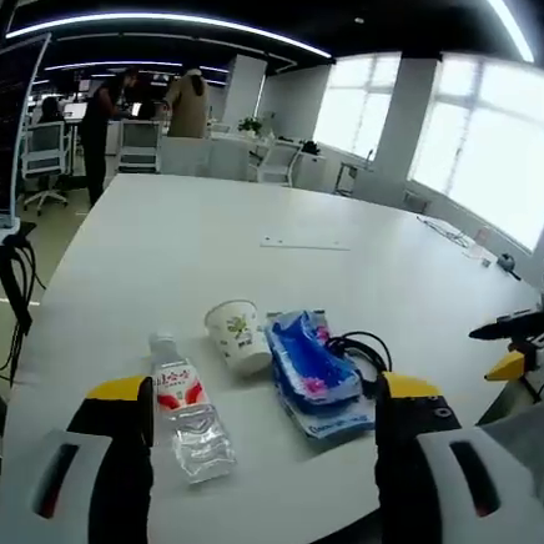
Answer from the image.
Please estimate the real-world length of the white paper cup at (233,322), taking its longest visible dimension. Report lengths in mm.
94 millimetres.
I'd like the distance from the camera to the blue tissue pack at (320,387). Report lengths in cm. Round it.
28 centimetres.
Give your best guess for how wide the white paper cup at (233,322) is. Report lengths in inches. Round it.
2 inches.
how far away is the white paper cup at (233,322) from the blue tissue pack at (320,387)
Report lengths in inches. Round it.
5 inches.
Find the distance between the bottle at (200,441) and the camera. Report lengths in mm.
196 millimetres.
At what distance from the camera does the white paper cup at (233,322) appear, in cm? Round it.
31 centimetres.
